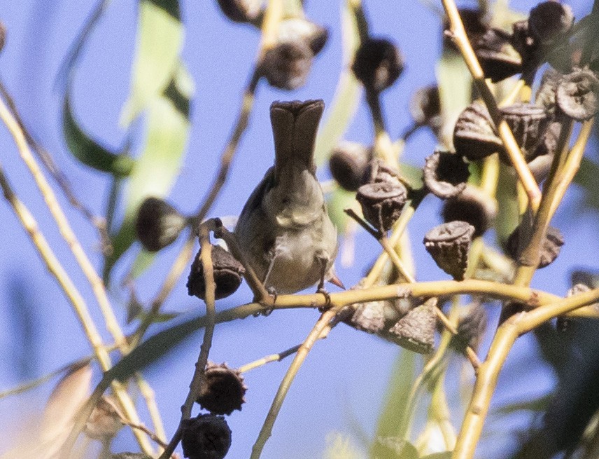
distance the dried seed pod at [450, 247] and the thin twig at [269, 359]
A rough figure will do.
=> 7 centimeters
From this vantage point, how far off is the blurred leaf at [157, 156]? A rough figure will do.
=> 67 centimeters
Depth to the thin twig at [269, 359], please. A rough figure will do.
=> 51 centimeters
